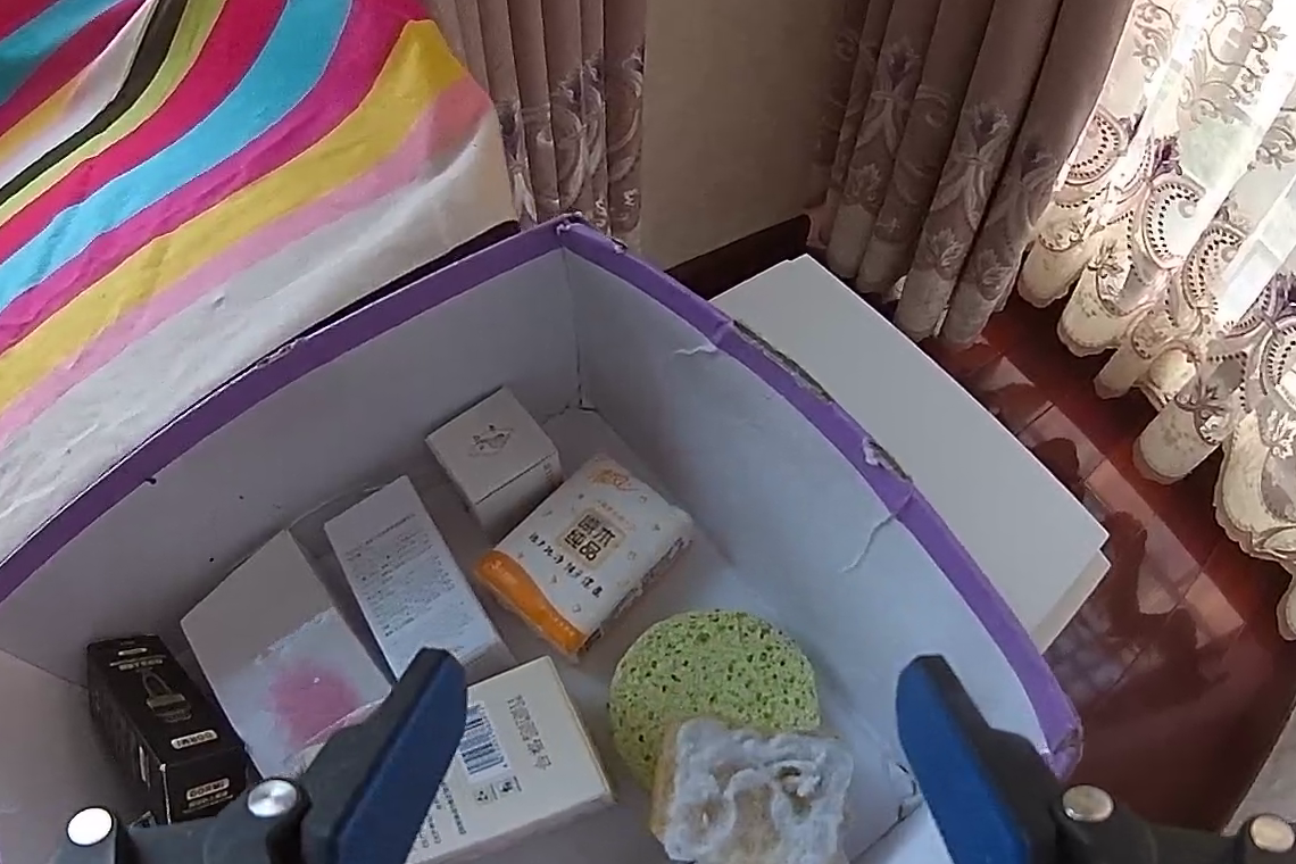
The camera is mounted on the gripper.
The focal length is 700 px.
[INFO] estimated width of the box at (499, 458): 4.1 cm.
[INFO] the purple-rimmed carton at (815, 536) depth value: 23.2 cm.
